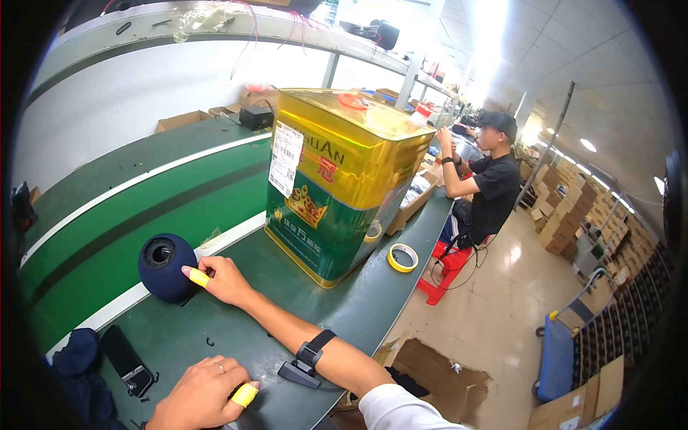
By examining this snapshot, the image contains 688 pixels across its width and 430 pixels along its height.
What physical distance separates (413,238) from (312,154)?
0.476 m

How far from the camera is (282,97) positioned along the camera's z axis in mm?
327

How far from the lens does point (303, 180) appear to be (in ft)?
1.175

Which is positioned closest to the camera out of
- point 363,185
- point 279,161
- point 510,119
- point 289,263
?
point 363,185

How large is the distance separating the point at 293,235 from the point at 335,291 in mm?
161

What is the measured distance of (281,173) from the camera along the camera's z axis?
0.388m

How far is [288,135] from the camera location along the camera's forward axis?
1.124 feet

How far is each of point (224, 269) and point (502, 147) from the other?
1.251m

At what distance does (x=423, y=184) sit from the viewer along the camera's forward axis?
781 millimetres

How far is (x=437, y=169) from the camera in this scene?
48.68 inches

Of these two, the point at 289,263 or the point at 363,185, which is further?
the point at 289,263

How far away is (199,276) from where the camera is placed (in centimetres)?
31.3

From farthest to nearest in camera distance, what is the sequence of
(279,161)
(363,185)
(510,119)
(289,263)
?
(510,119)
(289,263)
(279,161)
(363,185)

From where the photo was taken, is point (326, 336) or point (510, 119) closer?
point (326, 336)

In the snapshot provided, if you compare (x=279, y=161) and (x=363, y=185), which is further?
(x=279, y=161)

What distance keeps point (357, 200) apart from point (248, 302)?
253 mm

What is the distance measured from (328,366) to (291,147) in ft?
1.179

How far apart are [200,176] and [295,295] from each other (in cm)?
50.3

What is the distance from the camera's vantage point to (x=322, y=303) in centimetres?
44.0

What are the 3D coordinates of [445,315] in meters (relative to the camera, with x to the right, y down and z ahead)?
(0.721, 0.792, 1.354)

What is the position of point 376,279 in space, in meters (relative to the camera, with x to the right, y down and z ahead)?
(0.073, 0.178, 0.519)

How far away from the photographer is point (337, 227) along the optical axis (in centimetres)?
35.3

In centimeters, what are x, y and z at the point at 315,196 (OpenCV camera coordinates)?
(-5.1, -1.7, 35.3)
